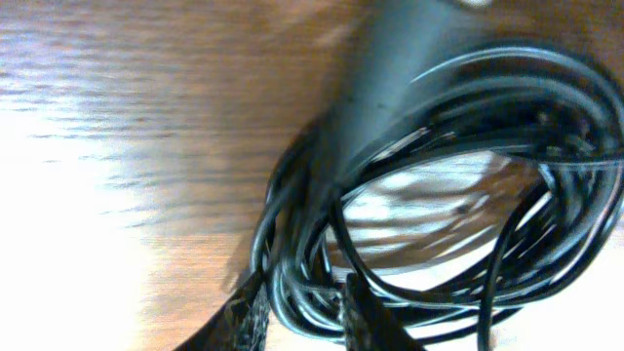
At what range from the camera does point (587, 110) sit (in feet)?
0.278

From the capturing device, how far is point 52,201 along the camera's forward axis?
88mm

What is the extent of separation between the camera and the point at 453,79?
76mm

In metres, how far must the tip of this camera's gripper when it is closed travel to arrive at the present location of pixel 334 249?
0.017

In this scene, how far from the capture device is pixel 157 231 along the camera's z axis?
10.0cm

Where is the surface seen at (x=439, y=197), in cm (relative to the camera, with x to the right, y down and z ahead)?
(4.1, 0.7, 10.3)

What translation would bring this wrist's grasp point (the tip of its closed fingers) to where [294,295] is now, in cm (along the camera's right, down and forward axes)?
(-0.5, 0.7, 1.1)

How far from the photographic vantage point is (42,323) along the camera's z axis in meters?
0.122

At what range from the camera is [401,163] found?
8.7cm

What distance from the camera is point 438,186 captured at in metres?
0.100

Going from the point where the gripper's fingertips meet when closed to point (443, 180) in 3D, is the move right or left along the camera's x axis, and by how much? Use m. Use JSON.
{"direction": "right", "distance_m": 0.041}

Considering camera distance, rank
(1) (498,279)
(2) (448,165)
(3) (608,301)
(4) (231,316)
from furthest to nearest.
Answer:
(3) (608,301) → (1) (498,279) → (2) (448,165) → (4) (231,316)

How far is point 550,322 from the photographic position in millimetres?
184

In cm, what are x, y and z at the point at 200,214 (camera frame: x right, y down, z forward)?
(-3.5, 1.2, 9.8)

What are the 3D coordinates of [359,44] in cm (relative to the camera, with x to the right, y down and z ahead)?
(1.1, -3.0, 7.2)

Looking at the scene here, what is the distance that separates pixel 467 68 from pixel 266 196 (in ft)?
0.207

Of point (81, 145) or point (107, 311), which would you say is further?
point (107, 311)

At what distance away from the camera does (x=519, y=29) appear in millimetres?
72

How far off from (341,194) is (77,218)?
0.079 m

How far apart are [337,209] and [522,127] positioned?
0.181 ft

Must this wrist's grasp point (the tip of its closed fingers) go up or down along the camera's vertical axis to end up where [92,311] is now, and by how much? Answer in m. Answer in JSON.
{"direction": "down", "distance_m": 0.019}

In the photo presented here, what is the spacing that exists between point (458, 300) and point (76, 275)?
13.8cm

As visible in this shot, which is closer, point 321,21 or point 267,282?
point 321,21

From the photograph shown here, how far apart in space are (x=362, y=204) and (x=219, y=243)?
50 mm

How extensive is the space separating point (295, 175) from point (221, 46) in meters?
0.037

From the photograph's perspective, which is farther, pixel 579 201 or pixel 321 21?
pixel 579 201

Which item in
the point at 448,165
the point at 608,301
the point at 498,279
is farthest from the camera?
the point at 608,301
